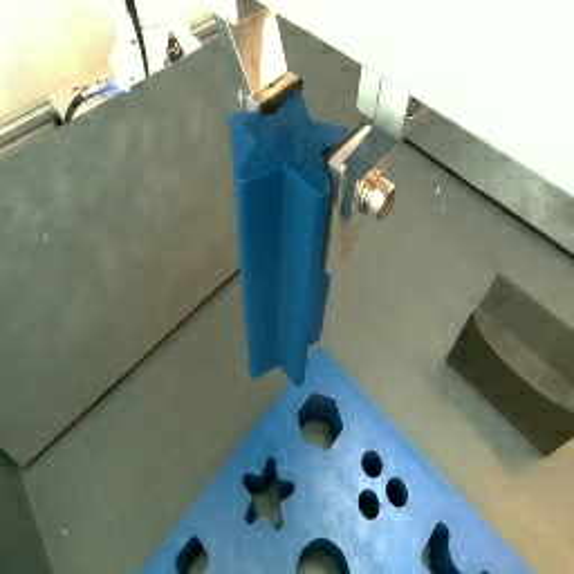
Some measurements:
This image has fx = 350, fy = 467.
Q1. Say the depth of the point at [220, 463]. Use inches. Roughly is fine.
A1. ~14 inches

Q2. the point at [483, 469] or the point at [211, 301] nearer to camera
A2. the point at [483, 469]

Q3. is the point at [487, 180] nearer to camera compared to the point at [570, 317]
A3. no

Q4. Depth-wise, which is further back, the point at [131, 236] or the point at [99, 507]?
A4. the point at [131, 236]

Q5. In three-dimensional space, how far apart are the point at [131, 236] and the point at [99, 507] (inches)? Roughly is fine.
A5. ~8 inches

